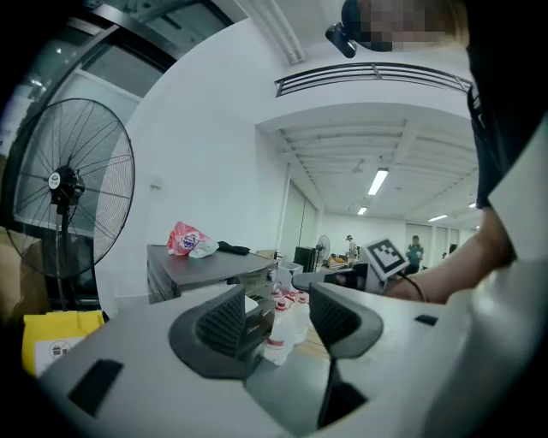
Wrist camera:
depth at the spot at pixel (274, 227)	2.37 meters.
camera range to the spot at pixel (263, 260)	0.77 meters.
the spot at pixel (173, 236) z distance from camera	0.55 meters.
line length the spot at pixel (309, 221) to the spot at pixel (173, 236)	4.60 meters.
